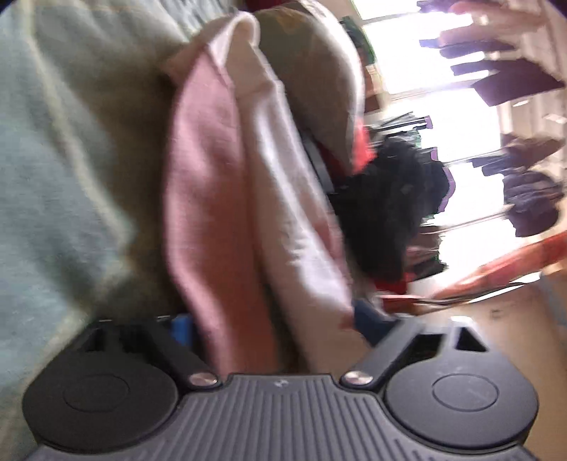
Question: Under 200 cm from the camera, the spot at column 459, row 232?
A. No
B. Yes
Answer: A

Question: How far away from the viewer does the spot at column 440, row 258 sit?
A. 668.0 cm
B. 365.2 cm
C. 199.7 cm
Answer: C

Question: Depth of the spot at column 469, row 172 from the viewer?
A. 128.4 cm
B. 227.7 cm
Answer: B

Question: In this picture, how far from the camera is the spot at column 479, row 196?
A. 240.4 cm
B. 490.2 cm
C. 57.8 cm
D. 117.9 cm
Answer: A

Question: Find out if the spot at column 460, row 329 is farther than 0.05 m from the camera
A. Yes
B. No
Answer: A

